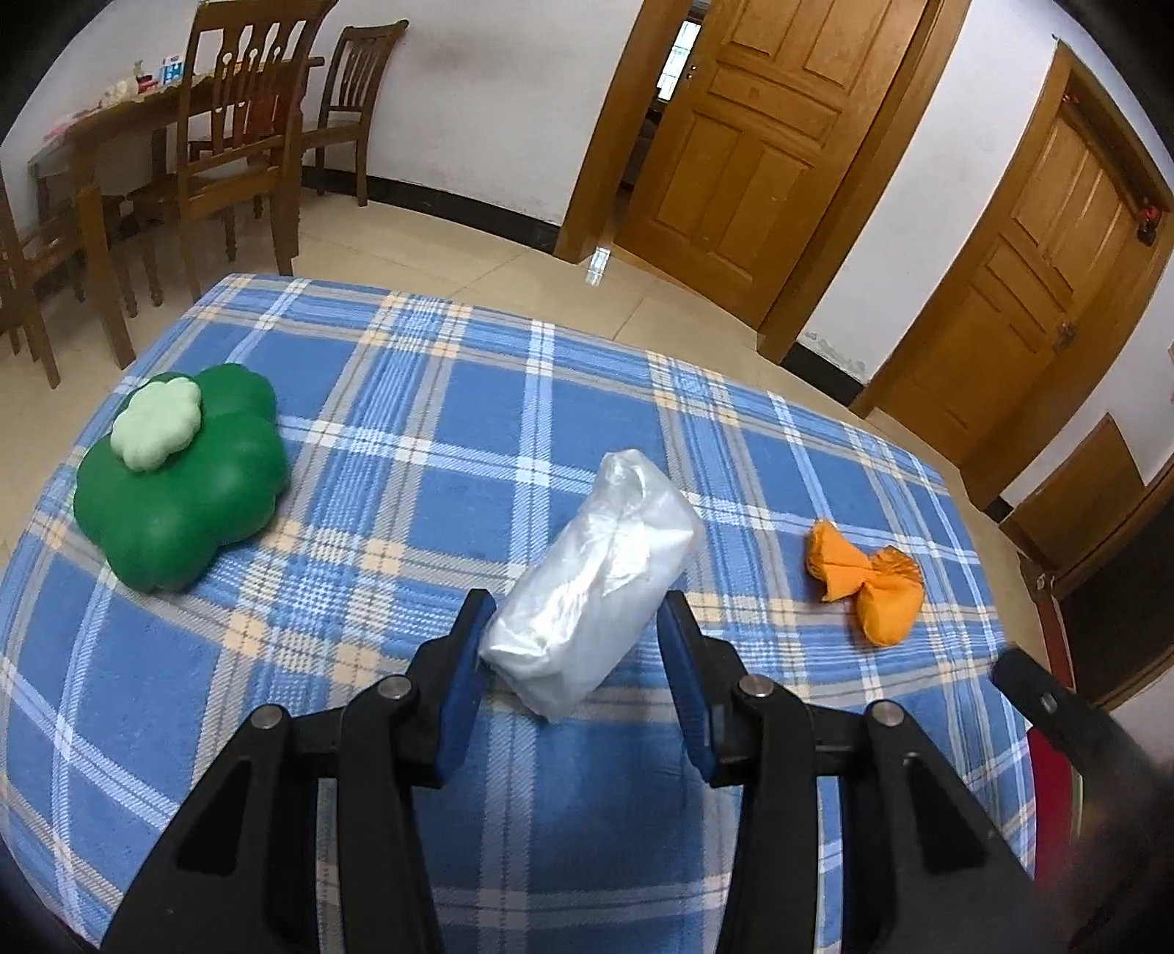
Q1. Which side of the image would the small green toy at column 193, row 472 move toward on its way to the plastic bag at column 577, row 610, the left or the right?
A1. right

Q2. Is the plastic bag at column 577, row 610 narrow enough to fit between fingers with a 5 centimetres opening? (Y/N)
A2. Y

